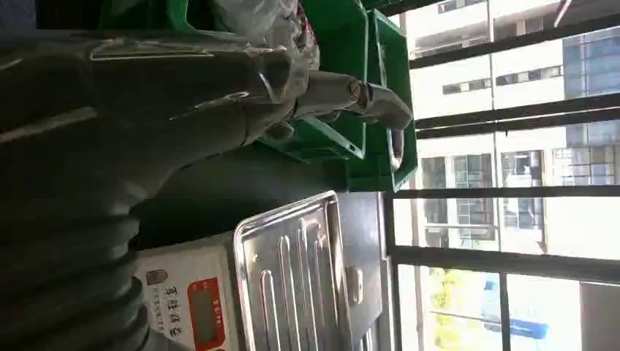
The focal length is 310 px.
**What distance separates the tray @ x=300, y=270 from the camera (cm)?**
45.3

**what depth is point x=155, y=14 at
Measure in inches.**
10.0

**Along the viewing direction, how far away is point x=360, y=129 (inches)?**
22.2

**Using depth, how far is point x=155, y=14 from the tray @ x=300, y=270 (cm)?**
35.2

